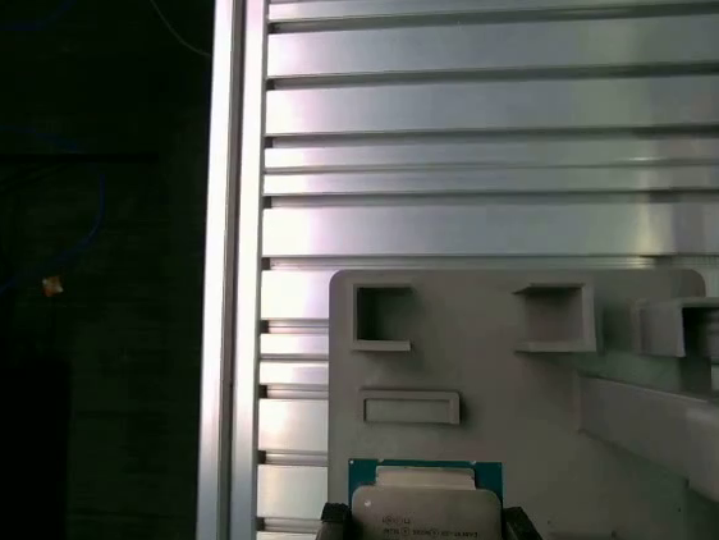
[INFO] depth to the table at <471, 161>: 0.326 m
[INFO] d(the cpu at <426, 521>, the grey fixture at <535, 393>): 0.180 m
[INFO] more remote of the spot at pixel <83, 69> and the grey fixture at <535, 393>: The spot at pixel <83, 69>
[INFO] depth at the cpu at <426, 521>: 0.143 m
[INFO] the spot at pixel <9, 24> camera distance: 1.364 m
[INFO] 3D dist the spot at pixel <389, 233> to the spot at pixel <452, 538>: 0.211 m
